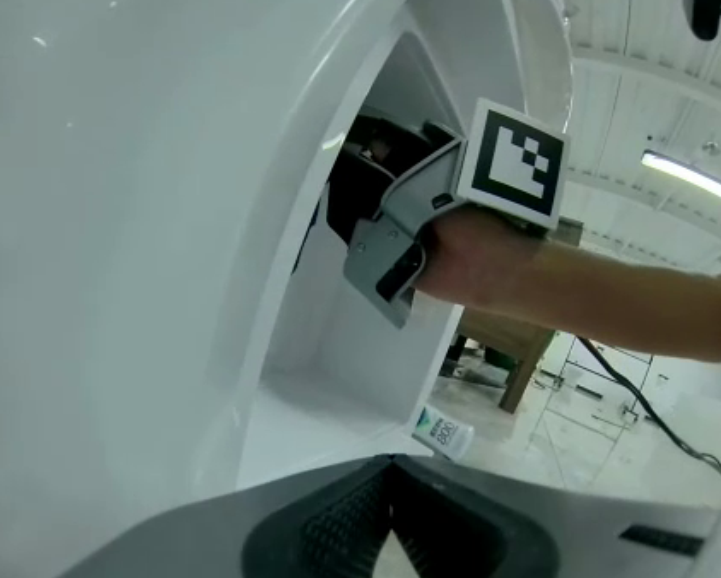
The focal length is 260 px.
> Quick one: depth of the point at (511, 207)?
Somewhere near 5.0 in.
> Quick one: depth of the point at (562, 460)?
Somewhere near 17.4 in.
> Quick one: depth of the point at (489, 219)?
Somewhere near 5.8 in.
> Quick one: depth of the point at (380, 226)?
Somewhere near 6.5 in.
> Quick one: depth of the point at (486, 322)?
Somewhere near 35.1 in.
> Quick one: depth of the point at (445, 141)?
Somewhere near 5.4 in.
